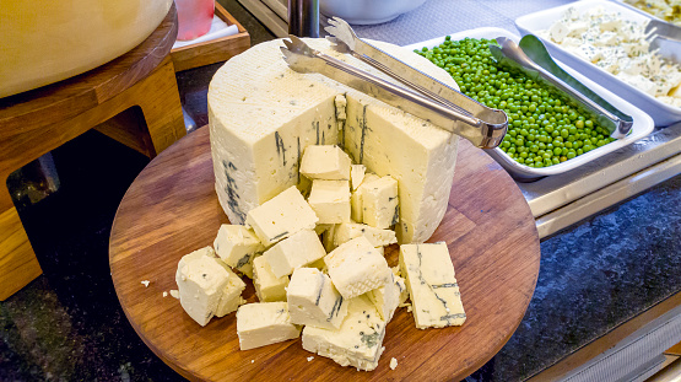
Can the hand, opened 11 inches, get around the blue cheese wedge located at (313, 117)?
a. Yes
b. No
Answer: a
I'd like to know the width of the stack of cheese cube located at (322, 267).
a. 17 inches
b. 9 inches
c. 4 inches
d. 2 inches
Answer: b
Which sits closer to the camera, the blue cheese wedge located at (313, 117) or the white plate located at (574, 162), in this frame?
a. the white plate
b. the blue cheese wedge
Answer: b
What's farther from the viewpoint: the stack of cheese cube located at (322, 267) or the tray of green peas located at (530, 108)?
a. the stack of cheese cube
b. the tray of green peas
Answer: b
